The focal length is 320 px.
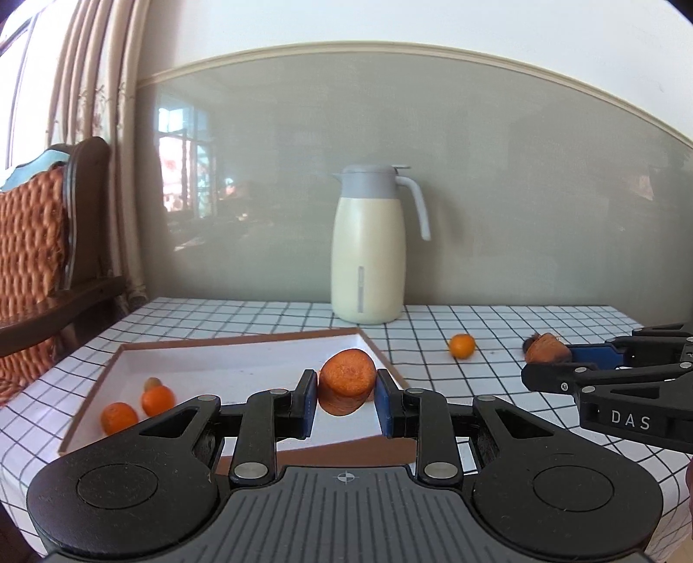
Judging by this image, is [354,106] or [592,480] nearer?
[592,480]

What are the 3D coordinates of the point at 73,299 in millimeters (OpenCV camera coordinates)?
(-521, -1, 457)

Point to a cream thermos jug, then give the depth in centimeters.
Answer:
(367,260), 53.1 centimeters

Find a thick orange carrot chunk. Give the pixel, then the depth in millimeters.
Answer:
(347, 373), 139 millimeters

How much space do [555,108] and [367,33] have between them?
1.528ft

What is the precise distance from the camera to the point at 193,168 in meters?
0.632

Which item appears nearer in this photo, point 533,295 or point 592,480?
point 592,480

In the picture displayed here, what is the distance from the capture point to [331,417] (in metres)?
0.328

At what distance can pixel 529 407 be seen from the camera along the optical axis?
32.5cm

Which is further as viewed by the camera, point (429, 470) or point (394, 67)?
point (394, 67)

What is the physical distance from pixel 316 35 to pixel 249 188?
393mm

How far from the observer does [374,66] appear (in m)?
0.552

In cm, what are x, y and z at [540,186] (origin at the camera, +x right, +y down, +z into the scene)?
(44.0, -25.6, 60.4)

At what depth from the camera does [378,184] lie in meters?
0.505

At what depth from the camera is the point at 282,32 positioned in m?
0.540

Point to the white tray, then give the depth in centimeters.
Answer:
[242,339], 40.3 centimeters

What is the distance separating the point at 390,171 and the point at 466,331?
30.4 cm

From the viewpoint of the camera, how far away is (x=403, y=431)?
0.100 meters

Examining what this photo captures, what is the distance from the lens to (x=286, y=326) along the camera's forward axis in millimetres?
558

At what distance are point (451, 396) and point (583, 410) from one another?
0.260 m
